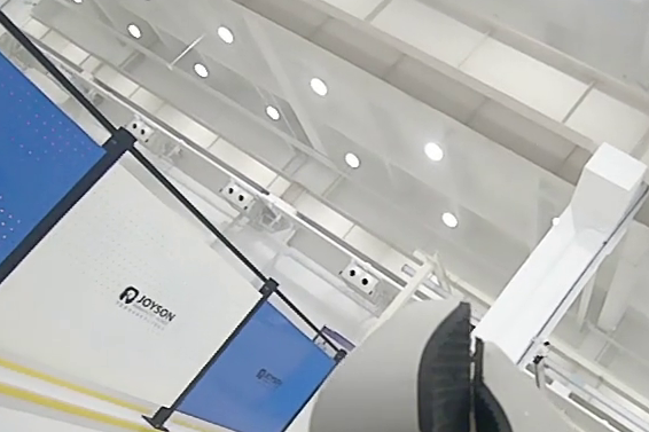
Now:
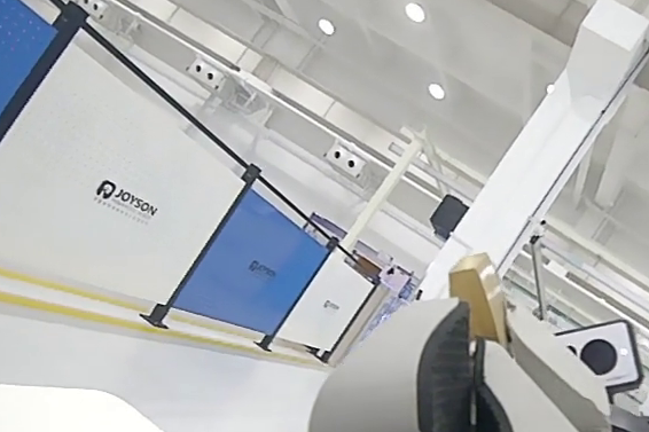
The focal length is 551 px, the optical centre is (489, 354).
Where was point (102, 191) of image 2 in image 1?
[125, 297]
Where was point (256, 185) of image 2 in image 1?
[272, 297]
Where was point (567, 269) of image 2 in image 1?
[569, 390]
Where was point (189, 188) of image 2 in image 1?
[208, 297]
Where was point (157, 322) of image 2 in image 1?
[159, 424]
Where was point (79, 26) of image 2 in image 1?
[126, 149]
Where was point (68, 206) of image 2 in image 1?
[89, 308]
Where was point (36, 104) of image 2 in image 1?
[75, 214]
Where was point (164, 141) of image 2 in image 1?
[191, 254]
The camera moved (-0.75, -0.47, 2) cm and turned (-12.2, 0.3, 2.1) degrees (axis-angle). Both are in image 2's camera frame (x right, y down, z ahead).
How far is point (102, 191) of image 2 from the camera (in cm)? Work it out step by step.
Same point in image 1: (125, 297)
Lens distortion: too large to triangulate
Estimated depth ≈ 250.2 cm
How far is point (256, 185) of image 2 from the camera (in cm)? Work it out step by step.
Same point in image 1: (272, 297)
Lens distortion: small
With the camera's turn undone = (272, 297) rotated by (12.2, -0.3, -2.1) degrees = (255, 182)
Shift in y = 182 - 185 = -3 px, too small to triangulate
Estimated depth ≈ 341.1 cm
